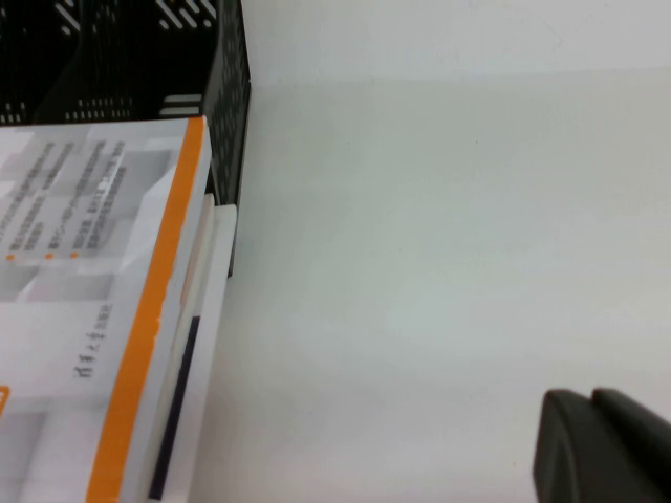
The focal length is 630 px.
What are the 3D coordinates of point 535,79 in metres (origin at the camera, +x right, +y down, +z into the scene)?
(0.174, -0.161, 0.553)

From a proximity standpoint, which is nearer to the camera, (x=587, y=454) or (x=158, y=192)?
(x=587, y=454)

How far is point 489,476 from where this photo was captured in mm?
280

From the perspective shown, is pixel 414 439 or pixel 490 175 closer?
pixel 414 439

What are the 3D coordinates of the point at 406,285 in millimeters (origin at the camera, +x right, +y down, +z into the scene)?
(42, 12, 368)

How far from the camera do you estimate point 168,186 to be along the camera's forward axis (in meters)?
0.270

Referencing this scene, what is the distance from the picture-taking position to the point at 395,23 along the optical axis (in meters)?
0.528

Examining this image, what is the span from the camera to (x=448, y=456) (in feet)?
0.944

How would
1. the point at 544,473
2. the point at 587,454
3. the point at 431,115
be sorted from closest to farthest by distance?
the point at 587,454
the point at 544,473
the point at 431,115

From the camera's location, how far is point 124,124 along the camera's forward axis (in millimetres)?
306

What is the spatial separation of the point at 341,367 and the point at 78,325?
0.145m

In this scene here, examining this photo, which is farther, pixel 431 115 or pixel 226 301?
pixel 431 115

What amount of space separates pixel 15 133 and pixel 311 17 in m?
0.295

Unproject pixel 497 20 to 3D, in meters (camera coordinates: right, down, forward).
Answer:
(0.135, -0.202, 0.529)

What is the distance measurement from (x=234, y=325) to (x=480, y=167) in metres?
0.220

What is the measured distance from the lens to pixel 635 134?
1.594 ft

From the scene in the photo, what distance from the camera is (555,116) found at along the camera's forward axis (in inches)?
19.93

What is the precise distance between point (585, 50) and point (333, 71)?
0.215 metres

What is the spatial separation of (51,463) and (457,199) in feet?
1.030

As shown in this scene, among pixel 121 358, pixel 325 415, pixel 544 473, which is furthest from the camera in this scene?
pixel 325 415

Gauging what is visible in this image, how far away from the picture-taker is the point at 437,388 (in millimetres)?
315

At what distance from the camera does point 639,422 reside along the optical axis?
0.326 ft

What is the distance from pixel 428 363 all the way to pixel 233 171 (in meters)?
0.182
